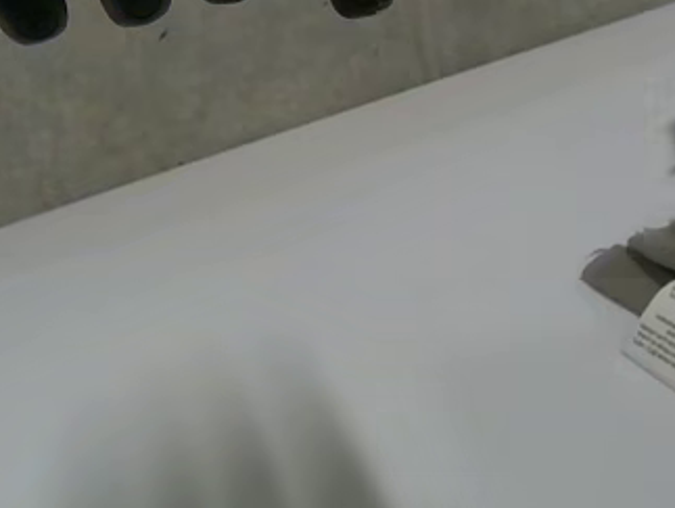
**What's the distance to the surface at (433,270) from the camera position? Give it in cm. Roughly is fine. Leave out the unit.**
37

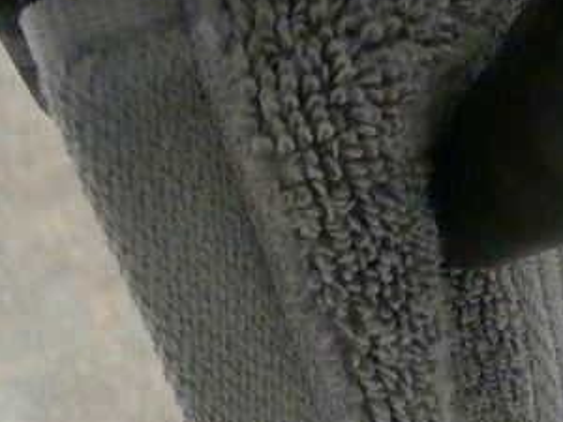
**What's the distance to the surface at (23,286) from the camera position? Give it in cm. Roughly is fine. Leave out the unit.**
67

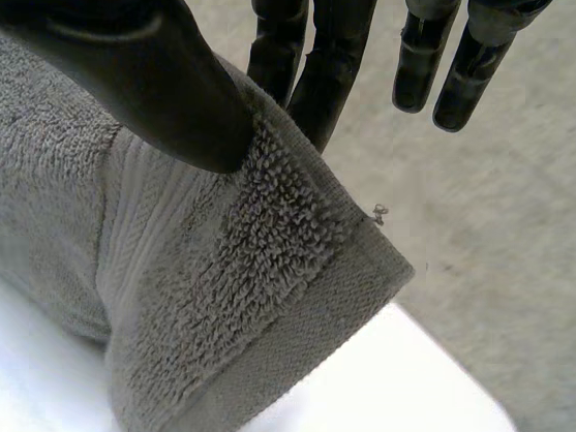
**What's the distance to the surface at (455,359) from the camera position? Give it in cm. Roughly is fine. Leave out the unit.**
66

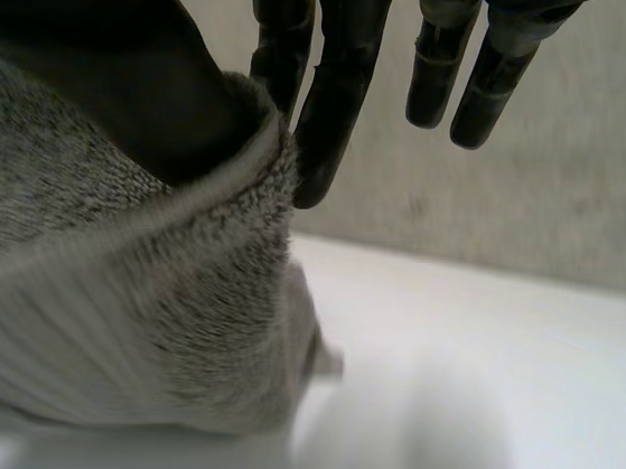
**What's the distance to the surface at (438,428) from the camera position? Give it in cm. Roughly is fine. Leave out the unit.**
32

